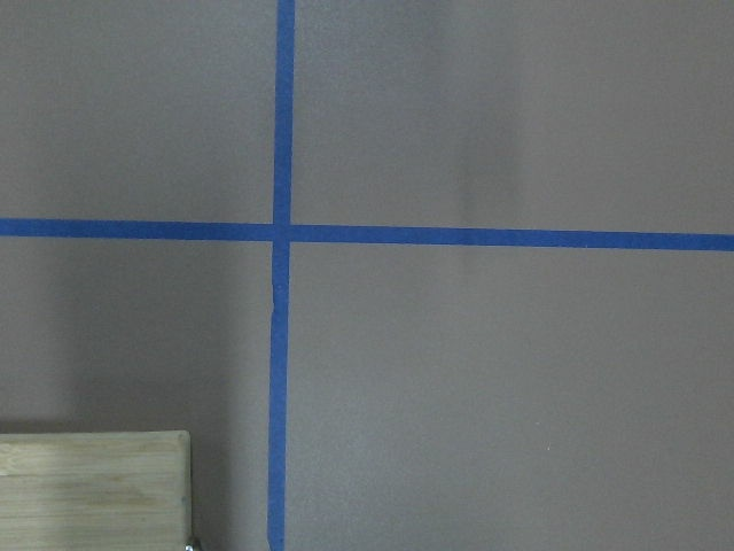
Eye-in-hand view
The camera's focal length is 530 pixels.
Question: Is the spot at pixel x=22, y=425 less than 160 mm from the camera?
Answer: No.

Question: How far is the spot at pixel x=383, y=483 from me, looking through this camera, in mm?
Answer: Roughly 317 mm.

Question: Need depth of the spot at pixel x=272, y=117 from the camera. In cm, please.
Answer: I'd say 30.6 cm.

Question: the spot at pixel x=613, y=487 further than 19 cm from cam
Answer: Yes.

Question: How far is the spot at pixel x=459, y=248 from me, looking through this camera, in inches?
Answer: It's about 12.4 in away.

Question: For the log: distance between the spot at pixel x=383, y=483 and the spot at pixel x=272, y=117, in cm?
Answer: Best guess: 22.5 cm.

